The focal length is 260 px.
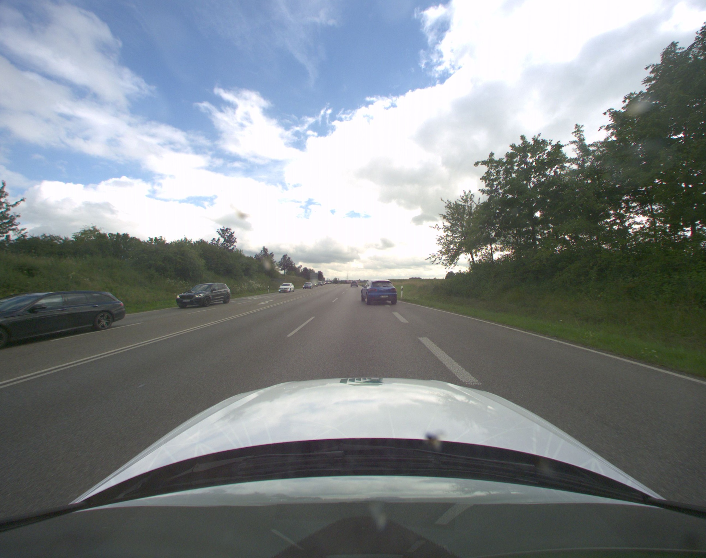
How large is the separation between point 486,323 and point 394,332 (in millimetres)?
3735

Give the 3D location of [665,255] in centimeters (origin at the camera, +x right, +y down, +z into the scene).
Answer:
(1144, -81, 984)

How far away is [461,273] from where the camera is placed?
21.2 metres

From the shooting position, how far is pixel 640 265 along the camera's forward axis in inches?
393

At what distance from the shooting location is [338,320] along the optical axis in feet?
33.4

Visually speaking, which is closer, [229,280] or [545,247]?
[545,247]

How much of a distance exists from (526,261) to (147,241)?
113 feet

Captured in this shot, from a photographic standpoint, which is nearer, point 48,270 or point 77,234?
point 48,270

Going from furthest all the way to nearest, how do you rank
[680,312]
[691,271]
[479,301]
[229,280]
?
[229,280] → [479,301] → [691,271] → [680,312]

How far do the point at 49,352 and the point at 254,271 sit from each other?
43816mm

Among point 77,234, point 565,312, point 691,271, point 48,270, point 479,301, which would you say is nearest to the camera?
point 691,271

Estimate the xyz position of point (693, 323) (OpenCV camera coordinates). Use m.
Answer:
(8.90, 1.21, 7.00)

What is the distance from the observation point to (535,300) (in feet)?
42.2

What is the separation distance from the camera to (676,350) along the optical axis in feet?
17.6

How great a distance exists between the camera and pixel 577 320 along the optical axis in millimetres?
9580

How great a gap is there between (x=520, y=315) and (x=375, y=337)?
858cm

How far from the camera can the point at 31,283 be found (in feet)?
48.3

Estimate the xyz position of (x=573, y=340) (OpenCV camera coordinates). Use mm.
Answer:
(5314, 1535, 6509)

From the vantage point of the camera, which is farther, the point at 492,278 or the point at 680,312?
the point at 492,278

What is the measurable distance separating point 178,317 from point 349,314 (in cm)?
827

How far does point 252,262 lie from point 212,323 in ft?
130

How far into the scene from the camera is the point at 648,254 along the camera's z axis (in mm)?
10374

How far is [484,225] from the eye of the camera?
18726 millimetres
